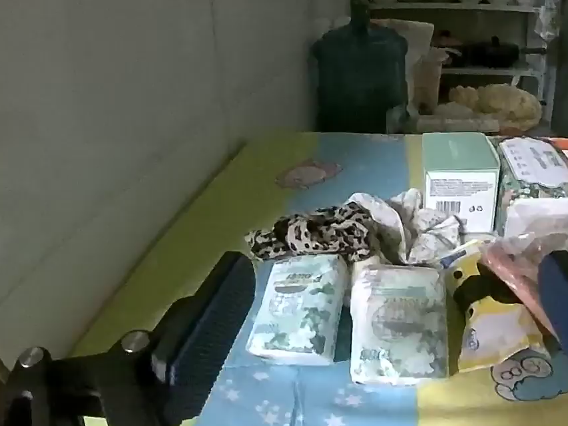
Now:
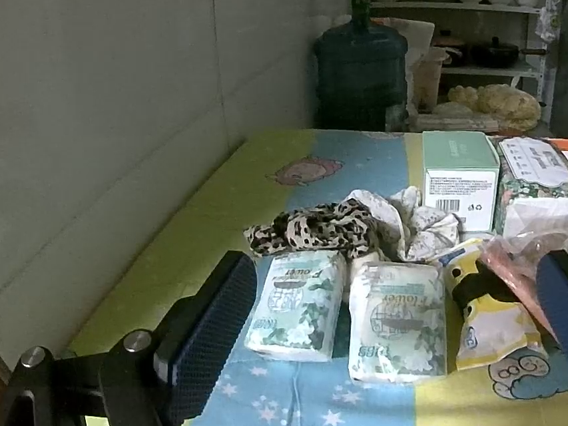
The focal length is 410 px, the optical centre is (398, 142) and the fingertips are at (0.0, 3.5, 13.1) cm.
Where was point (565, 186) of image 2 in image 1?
[565, 186]
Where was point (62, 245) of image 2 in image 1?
[66, 250]
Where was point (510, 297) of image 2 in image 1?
[511, 299]
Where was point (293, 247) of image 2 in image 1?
[294, 252]
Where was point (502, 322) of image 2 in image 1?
[504, 324]
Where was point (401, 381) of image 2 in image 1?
[403, 384]
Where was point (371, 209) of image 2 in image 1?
[372, 212]
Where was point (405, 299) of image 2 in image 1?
[406, 302]
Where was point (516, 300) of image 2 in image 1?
[517, 301]
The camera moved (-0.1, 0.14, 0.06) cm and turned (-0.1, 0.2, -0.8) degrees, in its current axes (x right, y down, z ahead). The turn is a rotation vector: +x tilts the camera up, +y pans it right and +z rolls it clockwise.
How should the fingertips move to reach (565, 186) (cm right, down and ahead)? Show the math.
Same point in image 1: (565, 186)
Lens distortion: small
Without the rotation = (565, 186) rotated by (0.1, -0.2, 0.8) degrees = (563, 188)
Parallax in x = 563 - 565 = -2 px, too small to triangulate
Depth by eye ≈ 32.2 cm
Right of the camera ≈ 14.0 cm
Down from the camera ≈ 3.7 cm
From the fingertips = (right, down, depth) - fingertips = (14.0, 3.7, 32.2) - (0.0, 3.5, 13.1) = (14.0, 0.2, 19.1) cm
Between the fingers? no
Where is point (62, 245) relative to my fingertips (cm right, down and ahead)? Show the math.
Same point in image 1: (66, 250)
Lens distortion: too large to triangulate
Depth by eye ≈ 21.3 cm
Right of the camera ≈ -24.1 cm
Down from the camera ≈ 7.4 cm
From the fingertips = (right, down, depth) - fingertips = (-24.1, 7.4, 21.3) - (0.0, 3.5, 13.1) = (-24.1, 3.9, 8.2) cm
Between the fingers? no
